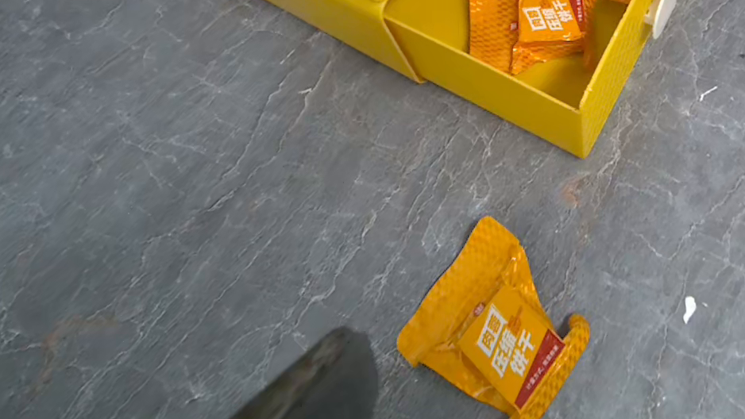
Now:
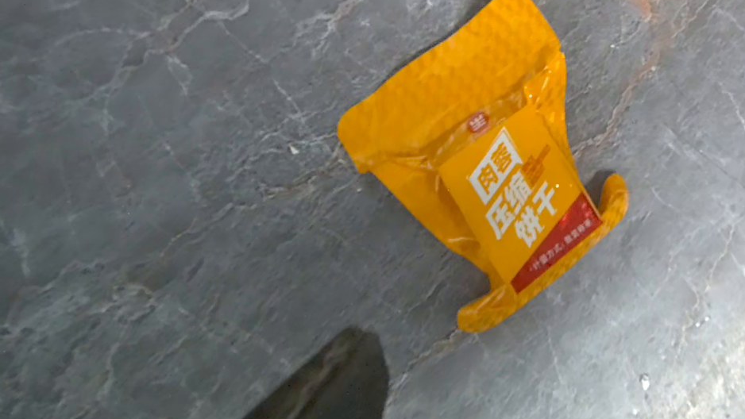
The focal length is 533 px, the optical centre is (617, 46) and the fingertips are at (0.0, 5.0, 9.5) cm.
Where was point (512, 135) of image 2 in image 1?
[497, 307]
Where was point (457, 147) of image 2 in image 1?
[468, 328]
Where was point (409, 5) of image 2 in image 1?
[427, 251]
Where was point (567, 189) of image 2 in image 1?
[539, 330]
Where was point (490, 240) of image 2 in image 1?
[498, 381]
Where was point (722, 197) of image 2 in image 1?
[653, 307]
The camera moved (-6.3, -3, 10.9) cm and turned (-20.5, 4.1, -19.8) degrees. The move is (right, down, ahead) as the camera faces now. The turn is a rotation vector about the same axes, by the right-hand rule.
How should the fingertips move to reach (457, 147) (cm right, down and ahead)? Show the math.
Same point in image 1: (468, 328)
Lens distortion: small, but non-square pixels can throw off triangulation
Estimated depth: about 15.5 cm
Right of the camera: about -4.7 cm
Down from the camera: about 2.7 cm
From the fingertips = (right, down, depth) - fingertips = (-4.7, 2.7, 15.5) - (0.0, 5.0, 9.5) = (-4.7, -2.3, 6.0) cm
Between the fingers? no
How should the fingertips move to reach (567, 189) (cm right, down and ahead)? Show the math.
Same point in image 1: (539, 330)
Lens distortion: small
With the camera's turn undone = (539, 330) rotated by (20.5, -4.1, 19.8) degrees = (457, 79)
Disparity in x = 457 - 567 = -110 px
Pixels from centre = 457 - 617 = -160 px
Depth = (focal length * move right - pixels from centre * move ahead) / disparity = (533 * (-6.3) - (-160) * 10.9) / (-110) = (-3357.9 - (-1744)) / (-110) = -1613.9 / (-110) = 14.7 cm
Right of the camera: about -1.4 cm
Down from the camera: about 3.7 cm
From the fingertips = (right, down, depth) - fingertips = (-1.4, 3.7, 14.7) - (0.0, 5.0, 9.5) = (-1.4, -1.3, 5.2) cm
Between the fingers? no
